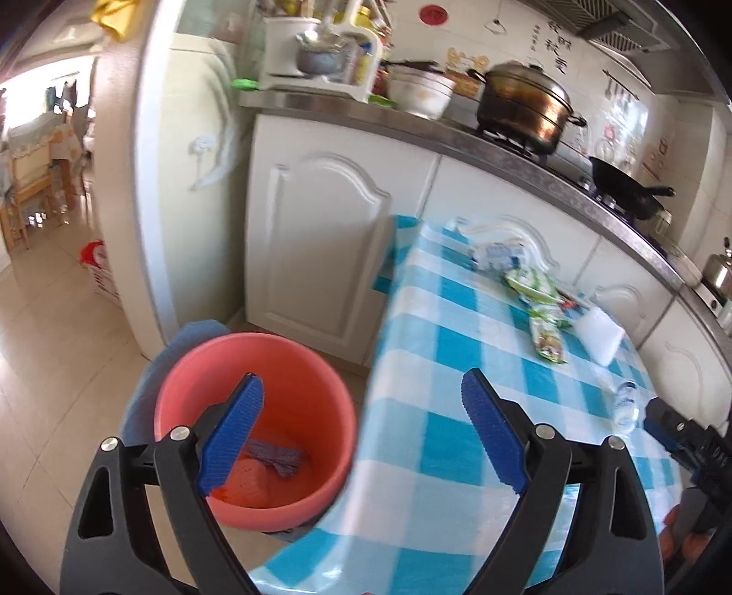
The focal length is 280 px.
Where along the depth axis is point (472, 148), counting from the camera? Somewhere near 42.7 cm.
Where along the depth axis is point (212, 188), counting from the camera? Somewhere near 58.6 cm.
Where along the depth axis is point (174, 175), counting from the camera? Somewhere near 44.6 cm.
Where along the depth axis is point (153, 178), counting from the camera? Somewhere near 36.1 cm.
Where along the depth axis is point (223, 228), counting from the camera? Somewhere near 69.3 cm.
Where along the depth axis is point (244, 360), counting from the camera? Somewhere near 33.4 cm.
